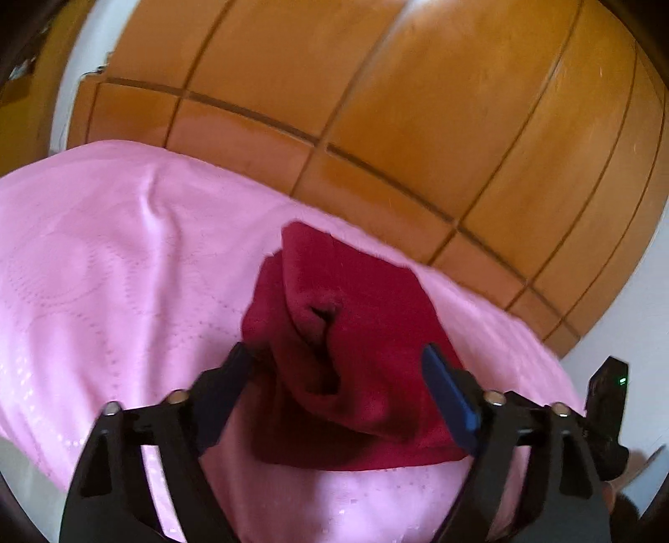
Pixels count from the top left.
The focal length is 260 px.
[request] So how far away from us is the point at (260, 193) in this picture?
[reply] 43.0 centimeters
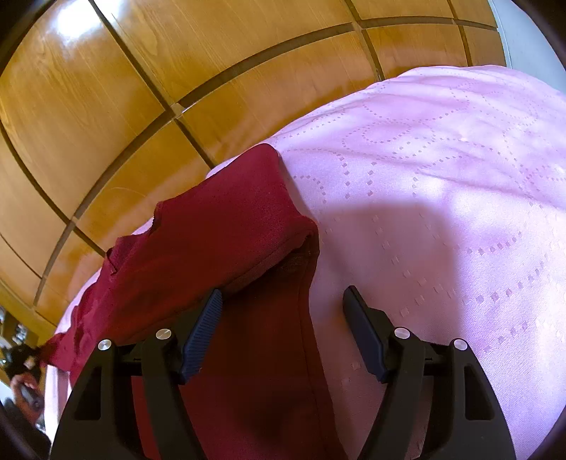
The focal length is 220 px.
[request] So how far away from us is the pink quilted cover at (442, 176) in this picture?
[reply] 12.7 centimeters
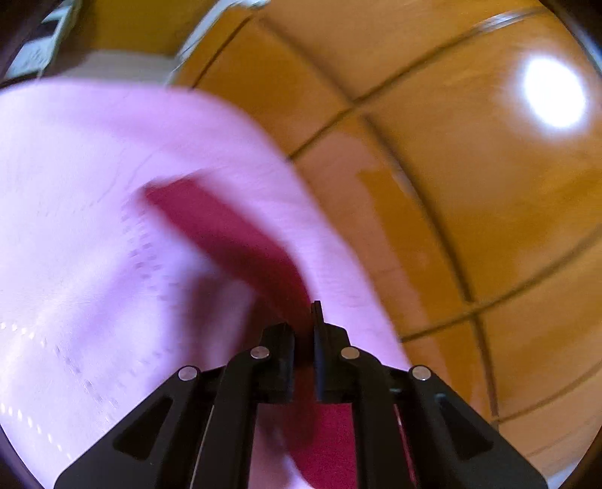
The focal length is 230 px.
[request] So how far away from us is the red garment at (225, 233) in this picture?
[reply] 15.6 centimeters
